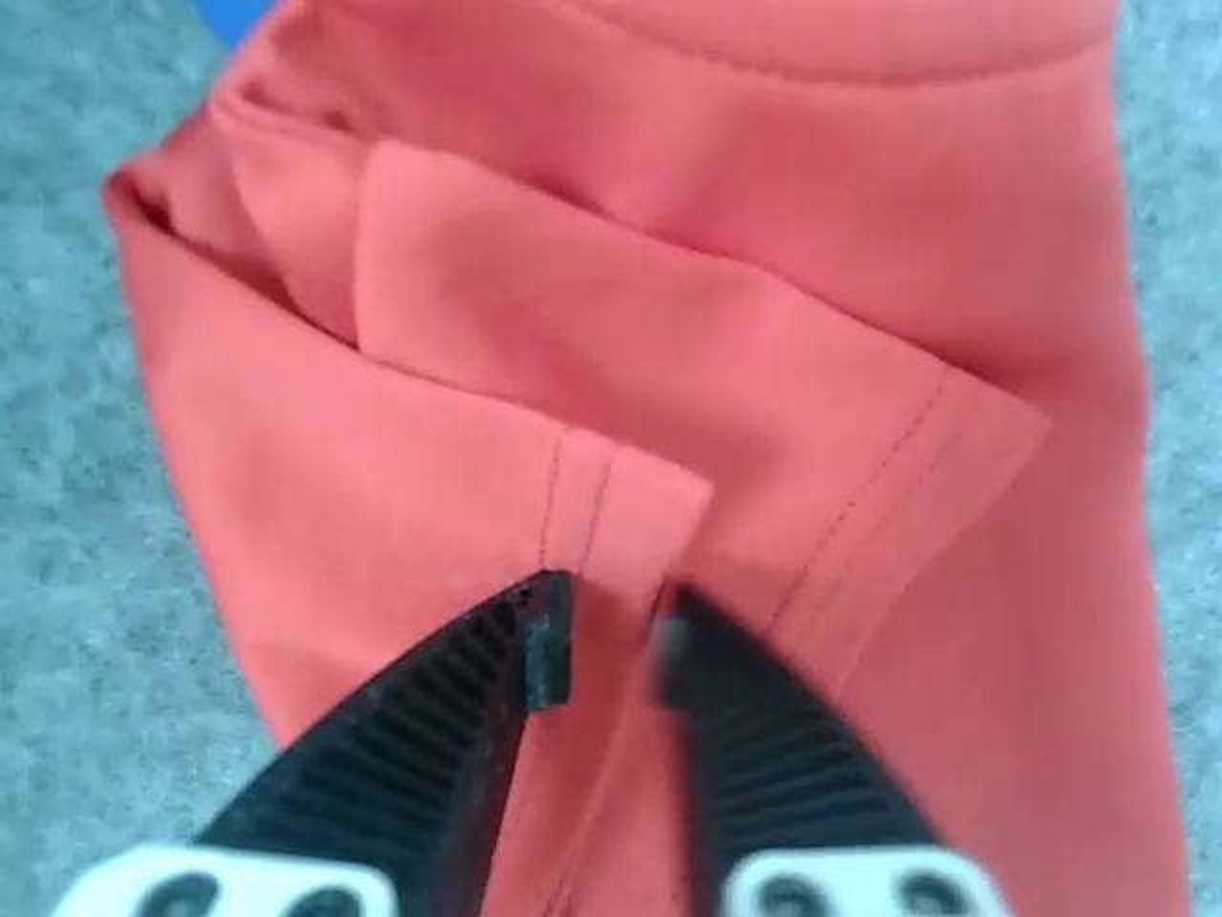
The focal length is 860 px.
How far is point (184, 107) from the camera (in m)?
0.117
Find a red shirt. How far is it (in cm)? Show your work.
Pixel: (631, 346)
Edge pixels: (168, 458), (1140, 458)
Size in the image = 1140 - 168 = 972 px
Actual size ≈ 15.1 cm
Depth = focal length × actual size / size in the image = 860 × 15.1 / 972 = 13.4 cm
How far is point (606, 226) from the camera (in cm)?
12.4
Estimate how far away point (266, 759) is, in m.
0.145
